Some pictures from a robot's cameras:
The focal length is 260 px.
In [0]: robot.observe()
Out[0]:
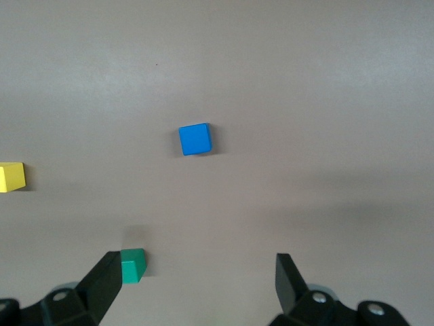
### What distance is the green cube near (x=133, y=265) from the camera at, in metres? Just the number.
0.510

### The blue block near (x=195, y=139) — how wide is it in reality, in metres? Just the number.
0.054

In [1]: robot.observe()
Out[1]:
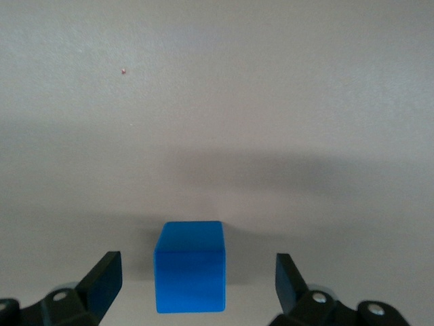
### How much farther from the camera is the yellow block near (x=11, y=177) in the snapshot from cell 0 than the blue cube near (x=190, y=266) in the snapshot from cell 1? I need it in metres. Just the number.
0.326

